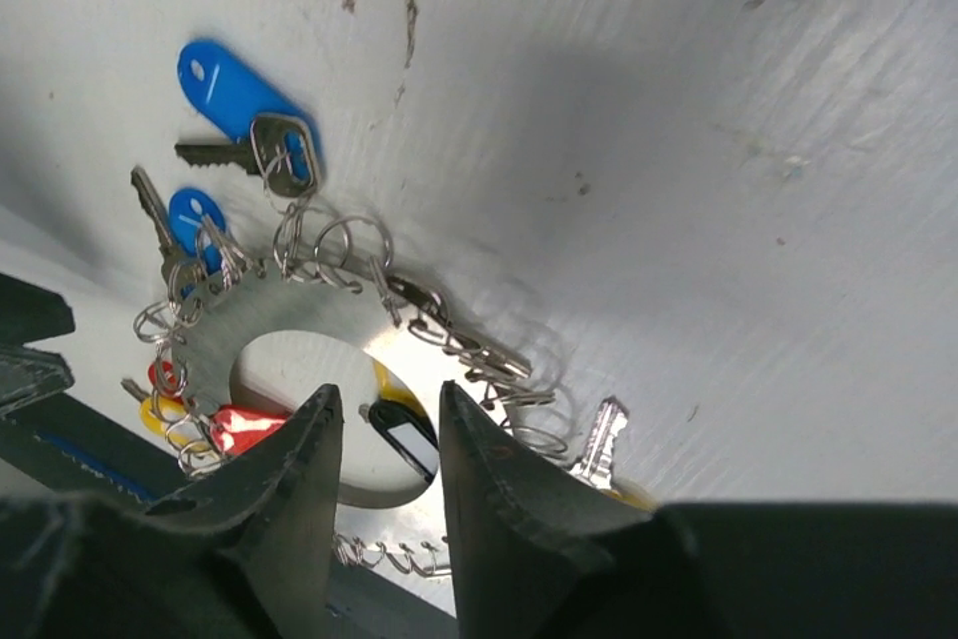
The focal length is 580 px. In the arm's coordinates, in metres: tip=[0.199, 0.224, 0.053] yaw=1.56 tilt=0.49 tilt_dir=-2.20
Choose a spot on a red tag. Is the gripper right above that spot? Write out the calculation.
Red tag: at (242, 426)
Going straight down, the gripper lands at: (433, 328)
Offset right in the image ≈ -0.079 m
Offset up in the image ≈ -0.068 m
Image right, in the arm's axes = (cos(yaw), sin(yaw)) = (cos(1.56), sin(1.56)) = (0.011, 1.000)
Image up, in the arm's axes = (-sin(yaw), cos(yaw)) = (-1.000, 0.011)
Move = offset right × image right + offset up × image up = -0.079 × (0.011, 1.000) + (-0.068) × (-1.000, 0.011) = (0.067, -0.080) m
Target = tip + move = (0.199, 0.224) + (0.067, -0.080) = (0.266, 0.144) m
Length of the move = √(0.067² + (-0.080)²) = 0.104 m
Lined up (within 0.02 m)? 0.104 ≥ 0.02, so no
